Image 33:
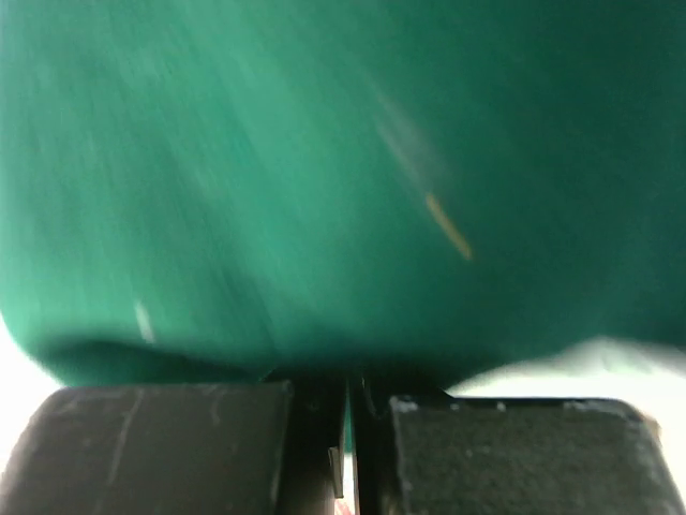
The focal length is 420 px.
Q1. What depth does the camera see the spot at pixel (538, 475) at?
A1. 0.030 meters

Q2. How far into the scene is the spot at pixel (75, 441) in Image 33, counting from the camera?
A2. 0.031 meters

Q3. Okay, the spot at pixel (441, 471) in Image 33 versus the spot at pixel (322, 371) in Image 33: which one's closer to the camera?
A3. the spot at pixel (441, 471) in Image 33

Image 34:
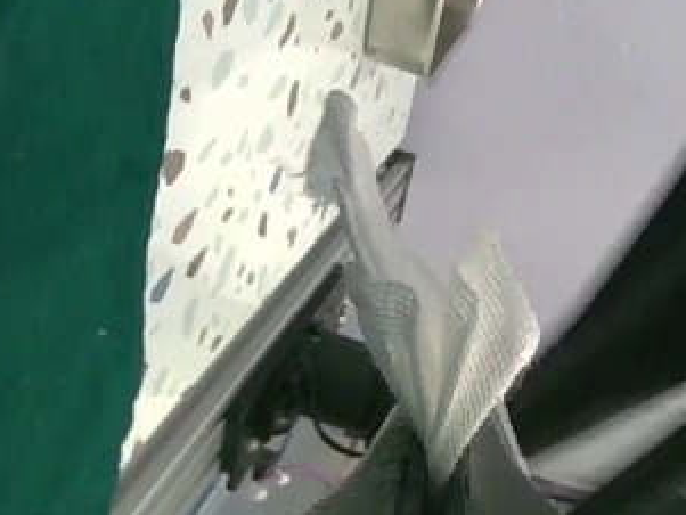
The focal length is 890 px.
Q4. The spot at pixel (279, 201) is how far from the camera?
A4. 0.511 meters

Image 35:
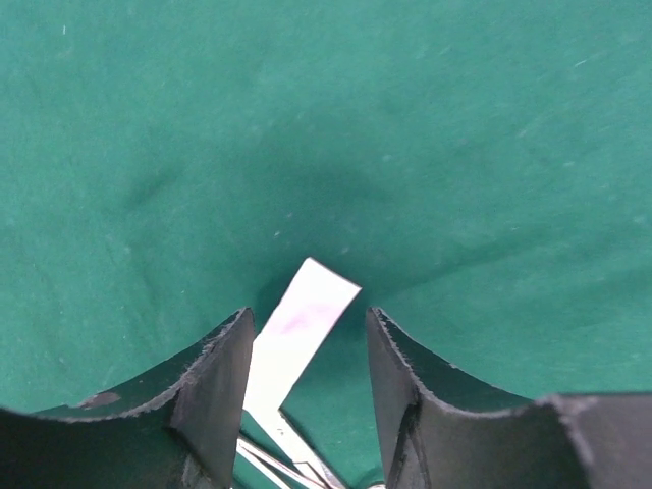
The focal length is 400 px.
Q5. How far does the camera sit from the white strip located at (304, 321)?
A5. 0.158 meters

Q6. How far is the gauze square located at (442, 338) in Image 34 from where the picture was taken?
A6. 0.112 meters

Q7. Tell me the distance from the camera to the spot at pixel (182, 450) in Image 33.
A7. 0.031 meters

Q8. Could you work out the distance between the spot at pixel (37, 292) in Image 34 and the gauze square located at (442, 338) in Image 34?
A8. 0.205 meters

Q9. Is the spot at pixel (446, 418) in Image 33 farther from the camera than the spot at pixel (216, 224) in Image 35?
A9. no

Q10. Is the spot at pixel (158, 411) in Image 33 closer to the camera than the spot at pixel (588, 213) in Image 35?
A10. yes

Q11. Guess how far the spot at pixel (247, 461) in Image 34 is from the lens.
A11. 0.582 meters

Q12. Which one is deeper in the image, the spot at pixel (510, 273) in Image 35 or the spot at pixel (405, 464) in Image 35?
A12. the spot at pixel (510, 273) in Image 35

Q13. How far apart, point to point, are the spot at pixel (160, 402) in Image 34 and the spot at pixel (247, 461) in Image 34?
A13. 0.159 meters

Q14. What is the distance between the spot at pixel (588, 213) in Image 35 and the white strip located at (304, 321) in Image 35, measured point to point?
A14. 0.112 meters

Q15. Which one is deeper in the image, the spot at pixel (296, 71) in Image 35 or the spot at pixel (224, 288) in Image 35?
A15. the spot at pixel (224, 288) in Image 35

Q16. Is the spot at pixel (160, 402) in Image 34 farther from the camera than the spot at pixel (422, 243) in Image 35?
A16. yes

